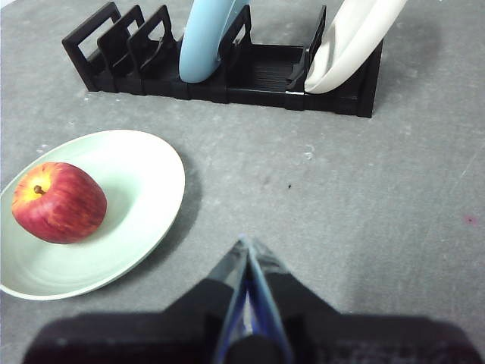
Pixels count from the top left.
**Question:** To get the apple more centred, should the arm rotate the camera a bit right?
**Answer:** No.

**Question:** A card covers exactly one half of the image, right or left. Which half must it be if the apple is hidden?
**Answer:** Left.

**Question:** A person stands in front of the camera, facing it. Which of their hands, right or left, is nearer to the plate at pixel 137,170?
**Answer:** Right.

